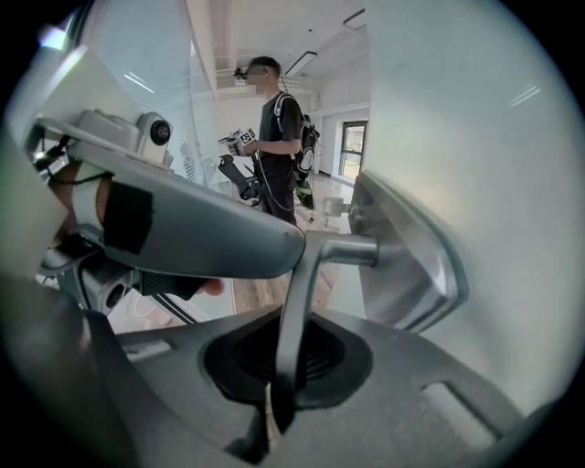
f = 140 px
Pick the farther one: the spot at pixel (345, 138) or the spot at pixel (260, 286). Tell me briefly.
That's the spot at pixel (345, 138).
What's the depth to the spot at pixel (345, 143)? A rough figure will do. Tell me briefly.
It's 361 centimetres away.
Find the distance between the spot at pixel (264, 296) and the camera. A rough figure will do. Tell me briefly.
Close to 113 centimetres.
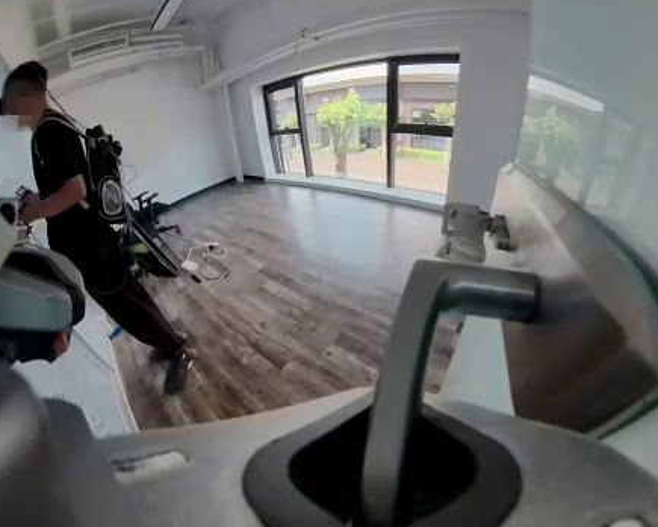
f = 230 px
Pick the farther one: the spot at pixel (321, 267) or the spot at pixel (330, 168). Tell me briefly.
That's the spot at pixel (330, 168).
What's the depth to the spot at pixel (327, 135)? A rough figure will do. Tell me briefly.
It's 343 centimetres away.
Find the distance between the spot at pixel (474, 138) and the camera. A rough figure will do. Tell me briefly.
Close to 186 centimetres.
